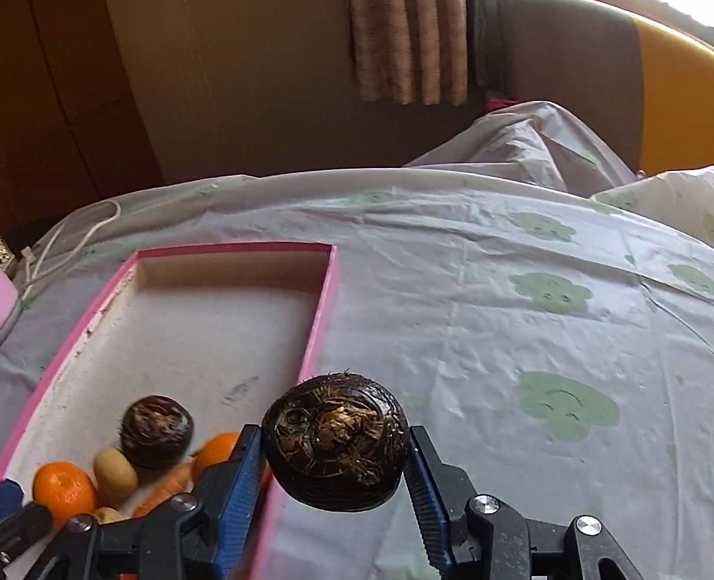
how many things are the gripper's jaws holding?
just one
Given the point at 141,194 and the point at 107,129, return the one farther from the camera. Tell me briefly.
The point at 107,129, it's more distant.
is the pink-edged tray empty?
no, there are some fruit and vegetables in it.
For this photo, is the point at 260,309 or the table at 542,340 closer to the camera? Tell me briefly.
The table at 542,340.
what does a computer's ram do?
it temporarily holds the data and programs the computer is using so they can be reached quickly.
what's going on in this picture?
a gripper is holding a round, dark brown vegetable above a surface covered with a pale, green-patterned sheet, next to a pink-edged tray with some fruit and vegetables in it.
